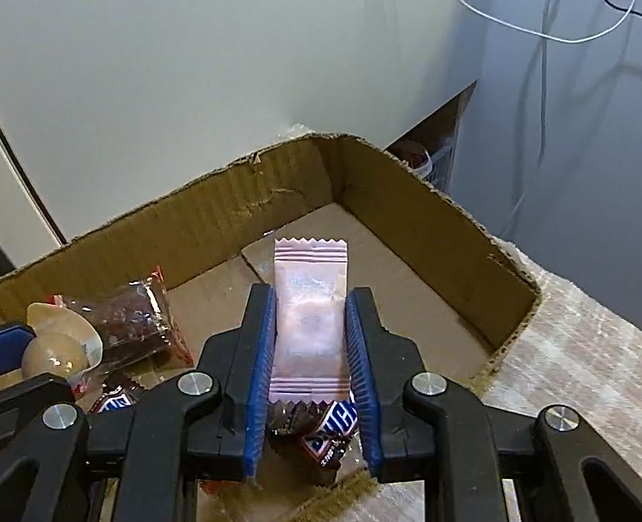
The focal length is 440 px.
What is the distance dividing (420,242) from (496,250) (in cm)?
5.8

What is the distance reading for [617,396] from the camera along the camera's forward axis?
0.205 m

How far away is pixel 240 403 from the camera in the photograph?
79mm

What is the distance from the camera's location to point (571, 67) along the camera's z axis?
51.4 cm

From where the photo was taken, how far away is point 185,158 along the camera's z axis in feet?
1.093

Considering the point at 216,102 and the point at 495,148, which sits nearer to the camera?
the point at 216,102

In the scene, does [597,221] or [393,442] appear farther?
[597,221]

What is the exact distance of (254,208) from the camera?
27.2 cm

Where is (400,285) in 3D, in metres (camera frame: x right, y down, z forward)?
(0.047, 0.015, 0.263)

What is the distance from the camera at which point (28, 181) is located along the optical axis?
0.242 meters

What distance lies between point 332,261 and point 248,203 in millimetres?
147

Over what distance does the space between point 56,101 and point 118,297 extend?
0.431 ft

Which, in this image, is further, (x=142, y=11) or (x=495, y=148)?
(x=495, y=148)

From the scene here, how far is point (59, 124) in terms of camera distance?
0.778 ft

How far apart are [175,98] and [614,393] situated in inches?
13.75

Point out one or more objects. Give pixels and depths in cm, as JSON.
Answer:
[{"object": "pink sachet", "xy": [309, 308], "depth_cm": 12.3}]

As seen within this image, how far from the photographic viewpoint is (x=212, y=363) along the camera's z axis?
0.297 feet

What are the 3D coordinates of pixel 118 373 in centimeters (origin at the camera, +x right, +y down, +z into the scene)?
(-10.8, 6.5, 21.8)
